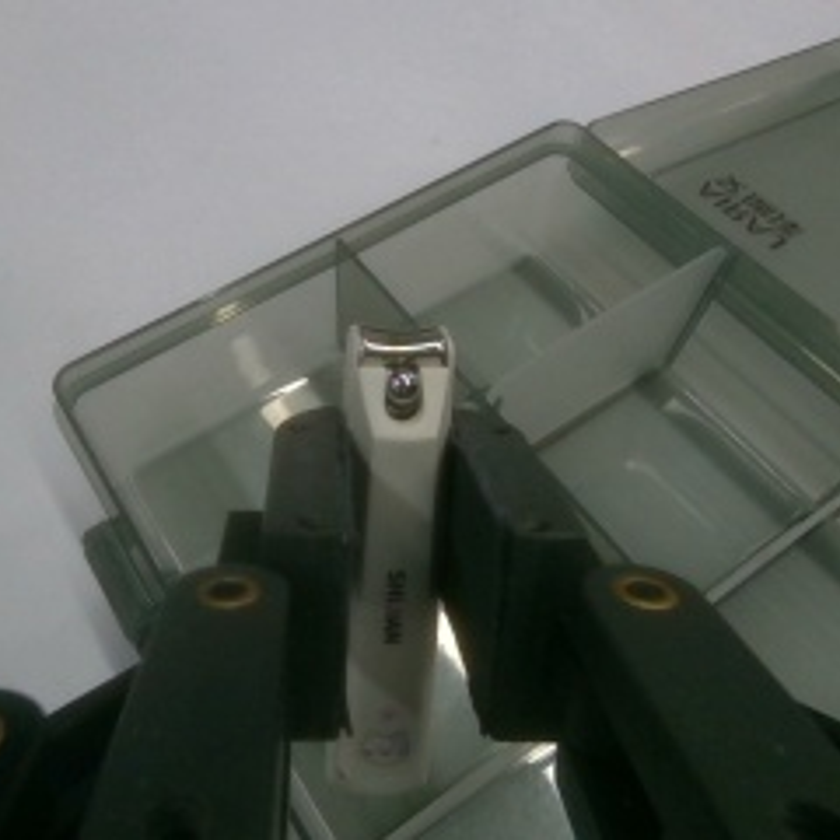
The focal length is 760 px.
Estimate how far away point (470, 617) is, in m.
0.079
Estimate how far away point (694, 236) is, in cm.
15.5
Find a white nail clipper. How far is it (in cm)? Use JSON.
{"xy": [397, 362], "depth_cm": 8.3}
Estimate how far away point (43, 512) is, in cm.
17.2
